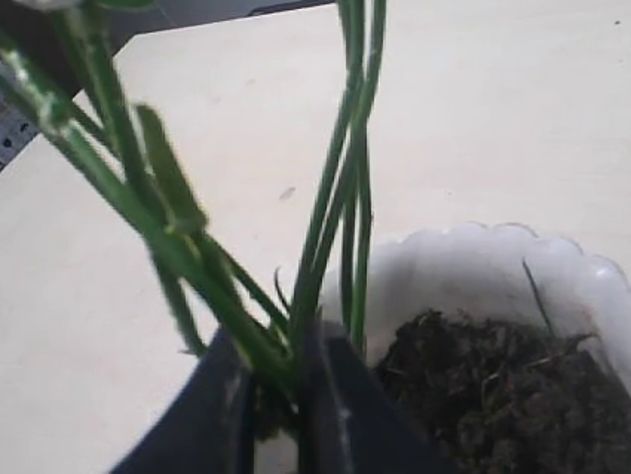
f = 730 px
Input: Give the 3D distance separating the soil seen at (524, 428) and pixel (397, 351). In meters, please. Answer in a sentence.
Output: The vector from the soil seen at (524, 428) to pixel (397, 351) has a length of 0.044 metres.
Input: Which of the soil seen at (524, 428) and pixel (371, 308) is at the front, depth-wise? Answer in a sentence.
Output: Of pixel (371, 308) and the soil seen at (524, 428), the one nearer the lens is the soil seen at (524, 428).
Input: Judging from the image, how far is pixel (112, 361) from pixel (588, 162), in meters? Answer in a sentence.
Output: In the real scene, pixel (112, 361) and pixel (588, 162) are separated by 0.254 metres, point to point.
Input: What's the z-distance of pixel (112, 361) from the camera, in meters? Answer in a sentence.
Output: Seen from the camera, pixel (112, 361) lies at a depth of 0.389 metres.
Input: Is the camera closer to pixel (21, 306) than to pixel (397, 351)? Yes or no?
Output: no
